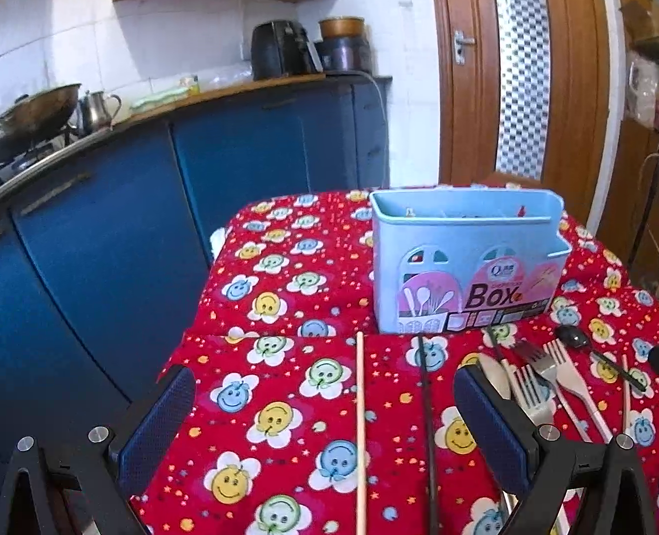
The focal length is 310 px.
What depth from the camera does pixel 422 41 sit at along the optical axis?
1178 millimetres

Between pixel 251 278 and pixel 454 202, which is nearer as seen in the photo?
pixel 454 202

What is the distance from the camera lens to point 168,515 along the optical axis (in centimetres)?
13.2

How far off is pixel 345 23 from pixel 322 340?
4.902ft

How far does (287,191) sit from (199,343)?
77.2 centimetres

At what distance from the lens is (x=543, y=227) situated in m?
0.202

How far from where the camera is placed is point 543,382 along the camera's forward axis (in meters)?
0.193

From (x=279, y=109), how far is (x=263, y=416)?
85.0cm

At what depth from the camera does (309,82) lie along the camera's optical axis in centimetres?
87.1

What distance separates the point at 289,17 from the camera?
1.303m

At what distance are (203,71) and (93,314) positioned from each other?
3.505ft

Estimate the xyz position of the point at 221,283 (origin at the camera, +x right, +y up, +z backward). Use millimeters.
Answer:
(-123, -18, -335)

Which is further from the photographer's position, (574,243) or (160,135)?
(160,135)

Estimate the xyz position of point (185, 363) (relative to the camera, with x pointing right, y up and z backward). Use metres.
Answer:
(-0.127, -0.084, -0.243)

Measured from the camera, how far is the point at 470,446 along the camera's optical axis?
16.8 cm

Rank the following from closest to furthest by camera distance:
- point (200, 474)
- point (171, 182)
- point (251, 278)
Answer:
point (200, 474) < point (251, 278) < point (171, 182)

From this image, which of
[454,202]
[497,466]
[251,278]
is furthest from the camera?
[251,278]

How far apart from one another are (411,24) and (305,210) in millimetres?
1377

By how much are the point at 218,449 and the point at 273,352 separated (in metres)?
0.097

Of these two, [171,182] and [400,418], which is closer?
[400,418]

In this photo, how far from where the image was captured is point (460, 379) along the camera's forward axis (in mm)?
103

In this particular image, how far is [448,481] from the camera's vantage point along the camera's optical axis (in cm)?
15.1

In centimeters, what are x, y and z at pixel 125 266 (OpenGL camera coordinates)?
(-42.5, 0.7, -54.3)
